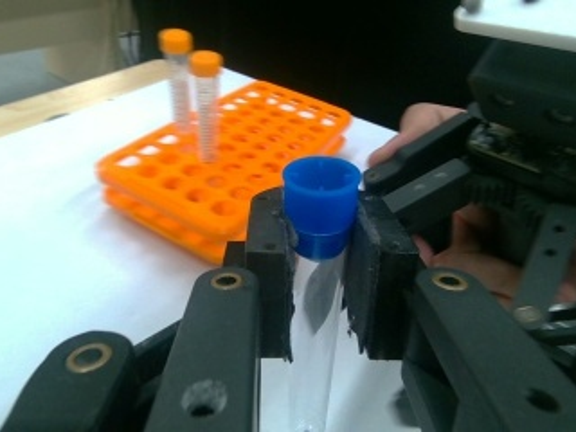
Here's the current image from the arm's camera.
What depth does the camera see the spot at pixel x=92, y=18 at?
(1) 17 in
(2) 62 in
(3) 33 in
2
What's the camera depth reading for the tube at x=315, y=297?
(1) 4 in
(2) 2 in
1
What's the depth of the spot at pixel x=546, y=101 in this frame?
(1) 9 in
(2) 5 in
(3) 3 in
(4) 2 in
2
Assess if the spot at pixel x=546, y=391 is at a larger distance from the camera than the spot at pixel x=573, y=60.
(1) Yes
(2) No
2
